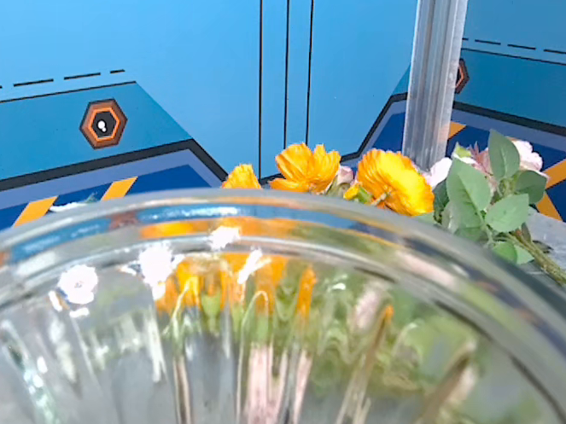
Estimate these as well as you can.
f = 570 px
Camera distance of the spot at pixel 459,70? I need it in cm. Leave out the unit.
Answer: 77.6
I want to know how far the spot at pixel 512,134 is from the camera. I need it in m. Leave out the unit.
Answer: 0.739
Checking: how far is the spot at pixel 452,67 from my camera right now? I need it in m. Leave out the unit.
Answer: 0.774
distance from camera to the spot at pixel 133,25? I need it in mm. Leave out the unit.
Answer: 520
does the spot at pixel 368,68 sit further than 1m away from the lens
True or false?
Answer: false
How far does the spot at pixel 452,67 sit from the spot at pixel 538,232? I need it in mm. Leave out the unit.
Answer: 257
